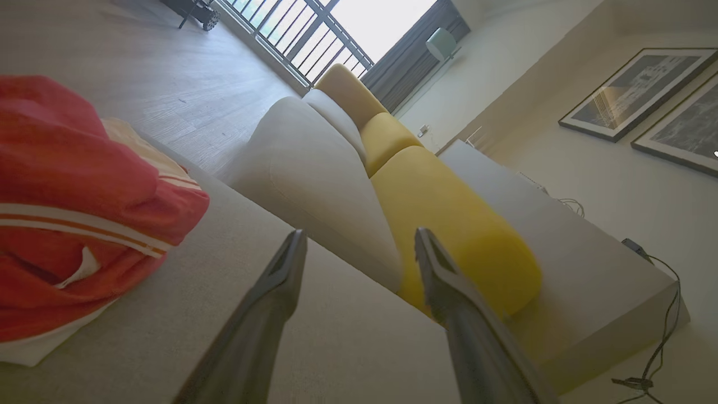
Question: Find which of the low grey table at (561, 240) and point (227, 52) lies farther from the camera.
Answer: point (227, 52)

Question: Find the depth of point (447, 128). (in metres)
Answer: Depth: 1.978 m.

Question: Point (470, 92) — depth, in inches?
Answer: The depth is 82.0 in.

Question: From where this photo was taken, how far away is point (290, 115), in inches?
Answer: 43.5 in, roughly.

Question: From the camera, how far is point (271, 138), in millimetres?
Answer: I'd estimate 837 mm.

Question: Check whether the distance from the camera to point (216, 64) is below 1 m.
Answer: No

